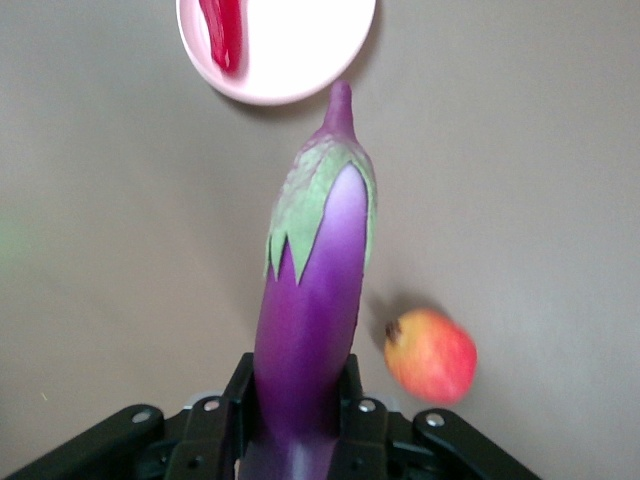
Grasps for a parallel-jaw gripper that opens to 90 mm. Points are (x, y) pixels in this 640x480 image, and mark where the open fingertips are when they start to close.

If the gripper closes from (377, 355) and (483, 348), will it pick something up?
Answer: Yes

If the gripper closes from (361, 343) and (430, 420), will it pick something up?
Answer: No

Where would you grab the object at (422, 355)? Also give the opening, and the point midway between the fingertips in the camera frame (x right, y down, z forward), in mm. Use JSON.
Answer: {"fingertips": [[377, 360], [481, 340]], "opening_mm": 90, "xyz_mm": [91, 92, 335]}

